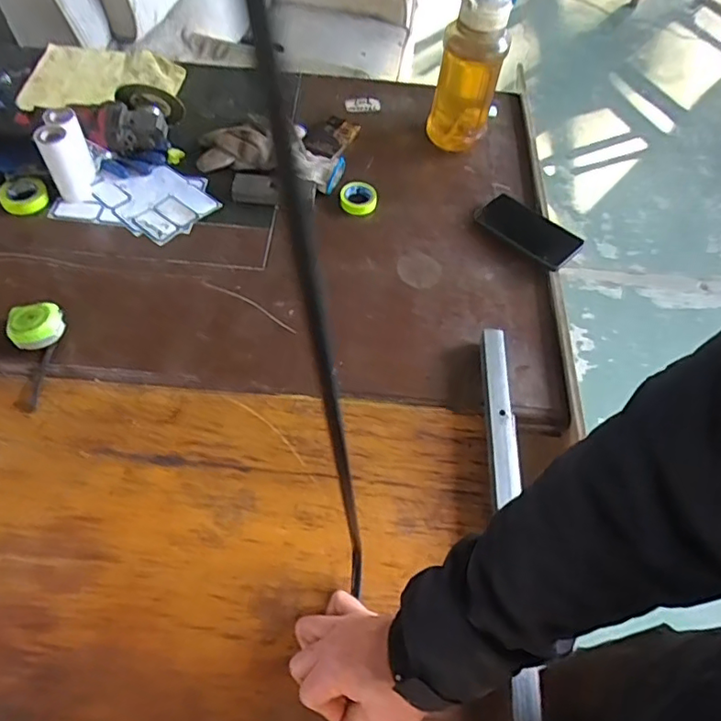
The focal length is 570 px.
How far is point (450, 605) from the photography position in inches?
17.27

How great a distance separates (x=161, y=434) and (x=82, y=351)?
0.16m

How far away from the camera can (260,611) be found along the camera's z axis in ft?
1.86

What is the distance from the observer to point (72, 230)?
0.84 metres

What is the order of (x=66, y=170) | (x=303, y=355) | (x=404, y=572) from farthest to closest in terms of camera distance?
(x=66, y=170) > (x=303, y=355) > (x=404, y=572)

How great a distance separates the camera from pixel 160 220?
0.86 metres

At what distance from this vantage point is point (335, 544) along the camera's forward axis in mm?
607

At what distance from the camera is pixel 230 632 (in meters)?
0.56

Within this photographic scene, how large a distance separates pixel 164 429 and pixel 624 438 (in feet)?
1.67

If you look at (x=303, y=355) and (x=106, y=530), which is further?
(x=303, y=355)

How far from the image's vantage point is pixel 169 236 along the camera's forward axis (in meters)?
0.84

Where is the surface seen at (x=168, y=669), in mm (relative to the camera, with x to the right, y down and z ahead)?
(-181, 291, 540)

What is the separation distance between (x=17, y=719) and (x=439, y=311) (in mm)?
633

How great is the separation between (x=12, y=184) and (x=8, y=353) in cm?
33.1

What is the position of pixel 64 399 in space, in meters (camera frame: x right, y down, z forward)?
(-0.353, 0.046, 0.683)

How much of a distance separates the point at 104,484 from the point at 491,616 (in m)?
0.44

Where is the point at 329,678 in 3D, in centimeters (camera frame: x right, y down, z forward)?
(-2.6, 27.0, 48.6)

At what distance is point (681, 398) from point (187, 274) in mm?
666

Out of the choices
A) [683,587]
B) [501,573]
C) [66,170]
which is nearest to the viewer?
[683,587]

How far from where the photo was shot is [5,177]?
893 mm

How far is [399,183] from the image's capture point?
93.3 centimetres

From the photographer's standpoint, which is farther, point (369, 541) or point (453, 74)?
point (453, 74)

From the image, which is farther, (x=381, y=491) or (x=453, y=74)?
(x=453, y=74)
